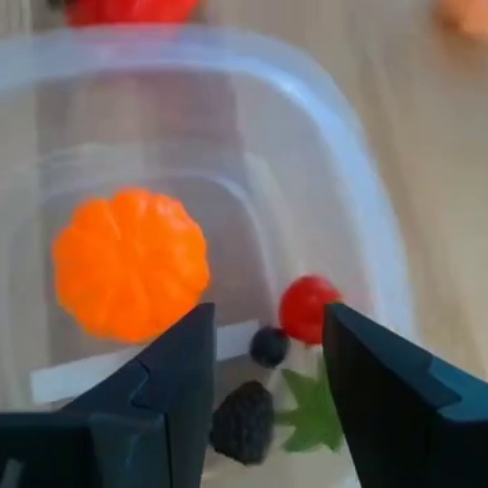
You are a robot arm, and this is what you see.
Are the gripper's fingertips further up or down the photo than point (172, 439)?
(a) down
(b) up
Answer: (b)
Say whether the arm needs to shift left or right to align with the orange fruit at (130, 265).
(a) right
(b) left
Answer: (b)
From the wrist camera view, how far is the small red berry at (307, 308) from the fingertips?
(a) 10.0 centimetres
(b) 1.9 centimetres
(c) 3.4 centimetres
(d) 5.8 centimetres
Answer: (d)
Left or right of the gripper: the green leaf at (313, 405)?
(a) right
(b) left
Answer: (a)
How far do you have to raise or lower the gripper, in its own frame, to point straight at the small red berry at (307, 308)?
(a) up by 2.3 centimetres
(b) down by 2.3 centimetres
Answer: (b)
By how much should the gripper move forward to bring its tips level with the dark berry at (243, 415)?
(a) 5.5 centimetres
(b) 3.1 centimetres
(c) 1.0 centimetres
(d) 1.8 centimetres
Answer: (b)
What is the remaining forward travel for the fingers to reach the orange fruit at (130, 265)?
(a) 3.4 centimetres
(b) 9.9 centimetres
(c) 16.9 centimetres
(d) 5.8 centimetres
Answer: (a)
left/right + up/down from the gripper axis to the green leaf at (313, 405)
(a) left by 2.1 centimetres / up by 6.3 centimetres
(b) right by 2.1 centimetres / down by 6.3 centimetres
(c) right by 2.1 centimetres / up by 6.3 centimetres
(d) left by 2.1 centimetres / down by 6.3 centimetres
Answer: (b)
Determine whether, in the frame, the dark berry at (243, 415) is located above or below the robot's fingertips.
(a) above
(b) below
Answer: (b)
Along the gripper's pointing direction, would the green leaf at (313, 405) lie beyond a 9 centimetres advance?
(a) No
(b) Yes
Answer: (a)
